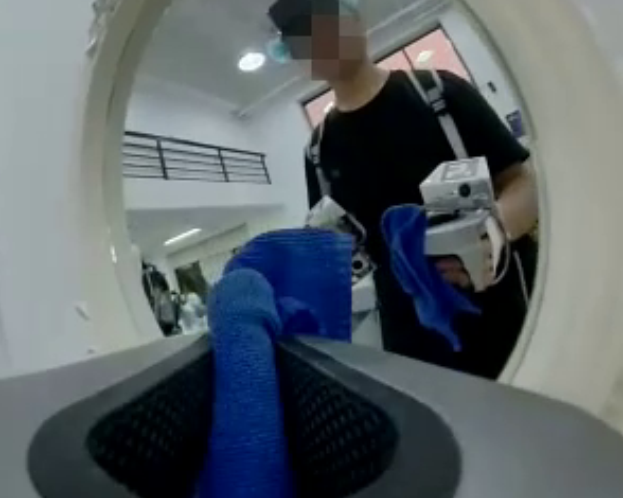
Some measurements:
> Along the viewing direction, how far away is the bunched blue microfibre cloth near (242, 452) (cm)? Reply in plain English.
The depth is 8.6 cm.
> Along the viewing direction, how far away is pixel (96, 94) (cm)? Reply in plain English.
The depth is 32.4 cm.
> Along the viewing direction, how far away is pixel (314, 299) (cm)? Reply in plain English.
The depth is 12.1 cm.
> Along the viewing direction, how far away is pixel (172, 393) (cm)? Reply in plain English.
The depth is 8.0 cm.
> Along the viewing direction, how far away is pixel (96, 132) (cm)? Reply in plain English.
The depth is 34.3 cm.
> Along the viewing direction, how far away is pixel (344, 295) (cm)? Reply in plain English.
The depth is 12.4 cm.
